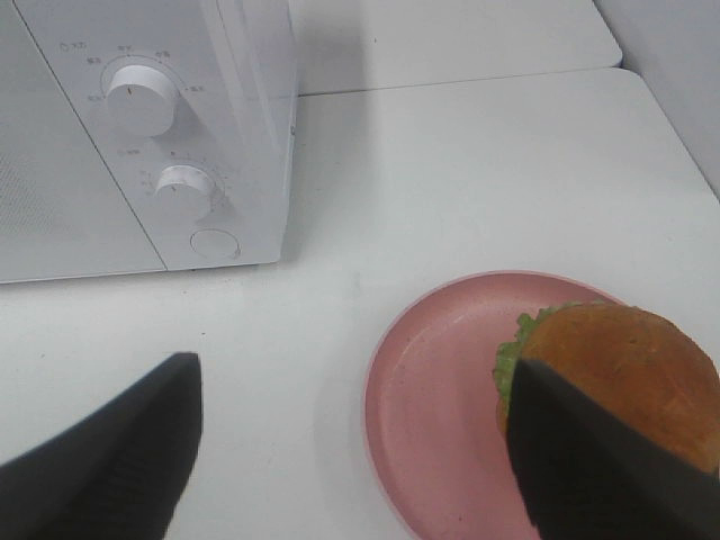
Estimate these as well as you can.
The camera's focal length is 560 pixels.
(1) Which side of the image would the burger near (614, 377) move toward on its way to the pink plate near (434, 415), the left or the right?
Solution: left
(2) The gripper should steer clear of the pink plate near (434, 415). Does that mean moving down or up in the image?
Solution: up
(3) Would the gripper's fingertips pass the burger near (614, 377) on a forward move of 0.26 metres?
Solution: yes
